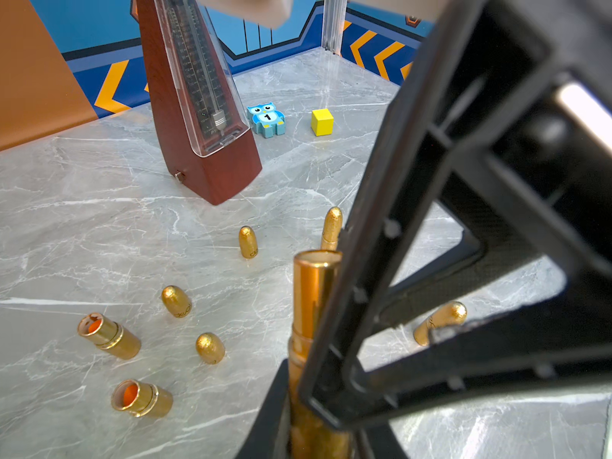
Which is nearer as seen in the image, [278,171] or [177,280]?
[177,280]

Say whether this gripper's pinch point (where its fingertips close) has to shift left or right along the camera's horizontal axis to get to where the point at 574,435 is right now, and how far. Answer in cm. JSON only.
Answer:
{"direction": "right", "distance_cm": 23.0}

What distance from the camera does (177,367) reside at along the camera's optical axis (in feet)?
0.78

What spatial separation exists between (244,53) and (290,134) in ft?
0.93

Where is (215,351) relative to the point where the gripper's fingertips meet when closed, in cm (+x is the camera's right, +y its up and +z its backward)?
(-8.1, -4.7, -12.7)

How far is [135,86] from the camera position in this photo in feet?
1.58

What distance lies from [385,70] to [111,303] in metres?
0.73

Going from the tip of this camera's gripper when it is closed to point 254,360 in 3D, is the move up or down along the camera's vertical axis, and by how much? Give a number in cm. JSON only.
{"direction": "down", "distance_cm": 6.3}

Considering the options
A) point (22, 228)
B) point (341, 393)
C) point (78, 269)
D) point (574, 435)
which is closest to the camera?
point (341, 393)

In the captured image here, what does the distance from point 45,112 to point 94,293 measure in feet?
1.09

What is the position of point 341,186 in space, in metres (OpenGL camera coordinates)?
(0.053, 0.060, -0.376)

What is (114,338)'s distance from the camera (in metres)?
0.21

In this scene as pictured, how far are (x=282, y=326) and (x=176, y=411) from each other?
0.10m

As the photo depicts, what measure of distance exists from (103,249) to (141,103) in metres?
0.33

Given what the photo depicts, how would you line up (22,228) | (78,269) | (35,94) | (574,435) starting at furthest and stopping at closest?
(35,94)
(22,228)
(78,269)
(574,435)

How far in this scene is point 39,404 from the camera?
21.9cm

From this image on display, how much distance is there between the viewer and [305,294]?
0.224 ft

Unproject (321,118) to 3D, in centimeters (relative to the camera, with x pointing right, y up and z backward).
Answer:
(2.7, 17.4, -42.5)

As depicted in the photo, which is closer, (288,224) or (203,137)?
(203,137)

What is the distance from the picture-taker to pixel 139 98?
49.4cm

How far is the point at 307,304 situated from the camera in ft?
0.22

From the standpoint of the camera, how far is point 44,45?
0.38m

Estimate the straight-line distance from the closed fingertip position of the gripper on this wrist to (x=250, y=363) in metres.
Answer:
0.17

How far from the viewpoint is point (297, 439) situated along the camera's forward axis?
0.07 meters

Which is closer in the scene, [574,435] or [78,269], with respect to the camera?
[574,435]

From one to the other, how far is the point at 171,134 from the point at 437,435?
388 mm

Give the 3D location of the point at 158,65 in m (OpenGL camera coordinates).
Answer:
(-0.140, 0.148, -0.254)
